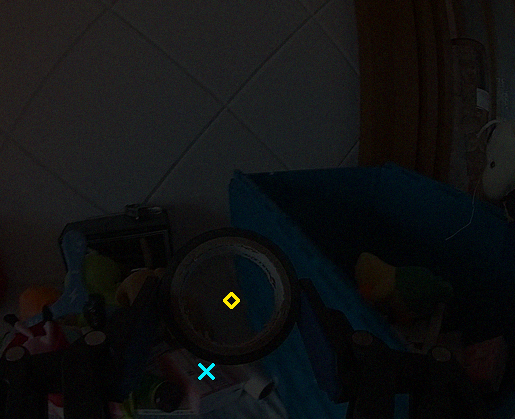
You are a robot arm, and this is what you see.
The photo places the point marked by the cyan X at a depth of 39.6 cm.
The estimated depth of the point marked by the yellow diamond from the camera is 66.4 cm.
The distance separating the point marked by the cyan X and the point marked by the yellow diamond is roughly 27.1 cm.
